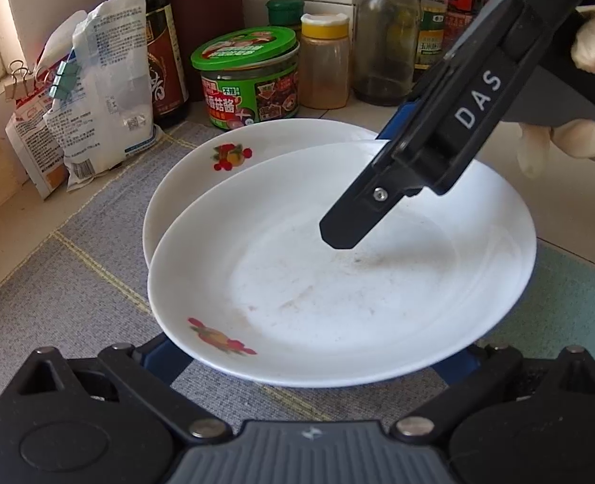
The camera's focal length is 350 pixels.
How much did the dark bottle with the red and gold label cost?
I can't tell the bottle's price from this photo.
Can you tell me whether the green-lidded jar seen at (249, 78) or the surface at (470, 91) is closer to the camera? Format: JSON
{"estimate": "surface at (470, 91)"}
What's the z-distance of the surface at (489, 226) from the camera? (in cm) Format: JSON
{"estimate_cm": 14}
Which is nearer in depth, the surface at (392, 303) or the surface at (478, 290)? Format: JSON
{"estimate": "surface at (478, 290)"}
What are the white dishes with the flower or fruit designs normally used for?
Serving food
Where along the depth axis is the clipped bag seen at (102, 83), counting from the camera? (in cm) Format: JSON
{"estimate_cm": 25}
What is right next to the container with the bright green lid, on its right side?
A clear jar with a yellow lid is next to it.
